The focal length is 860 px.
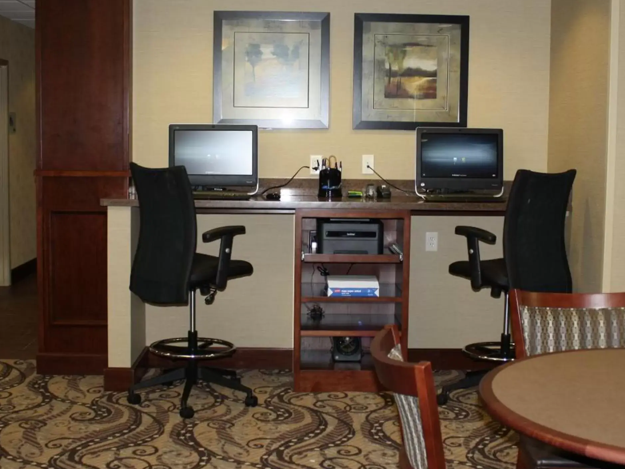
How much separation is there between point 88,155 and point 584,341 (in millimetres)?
3161

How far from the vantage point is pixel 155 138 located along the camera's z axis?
16.6ft

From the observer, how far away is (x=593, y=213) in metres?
4.39

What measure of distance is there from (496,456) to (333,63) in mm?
2489

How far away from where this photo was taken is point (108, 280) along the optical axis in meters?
4.67

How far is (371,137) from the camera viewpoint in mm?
5111

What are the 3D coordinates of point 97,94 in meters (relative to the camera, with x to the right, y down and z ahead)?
(-1.22, -0.80, 4.91)

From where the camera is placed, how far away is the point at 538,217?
14.0 ft

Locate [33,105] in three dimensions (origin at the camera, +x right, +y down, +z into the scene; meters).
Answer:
(-2.82, -1.30, 8.73)

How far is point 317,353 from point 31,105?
5.05 meters

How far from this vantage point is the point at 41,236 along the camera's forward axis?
495 cm

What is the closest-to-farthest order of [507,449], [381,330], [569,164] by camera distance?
[381,330] → [507,449] → [569,164]

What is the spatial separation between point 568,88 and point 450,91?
69 cm

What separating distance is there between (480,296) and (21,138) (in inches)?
200

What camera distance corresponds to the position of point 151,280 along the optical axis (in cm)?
434

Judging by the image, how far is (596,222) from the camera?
436 centimetres

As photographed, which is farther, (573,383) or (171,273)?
(171,273)

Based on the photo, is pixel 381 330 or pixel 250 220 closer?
pixel 381 330

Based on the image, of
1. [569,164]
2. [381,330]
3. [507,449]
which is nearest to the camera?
[381,330]

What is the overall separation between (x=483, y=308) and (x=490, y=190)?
767 millimetres

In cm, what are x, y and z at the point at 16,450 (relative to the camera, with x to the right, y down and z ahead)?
(-127, 93, 373)

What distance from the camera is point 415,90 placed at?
508cm
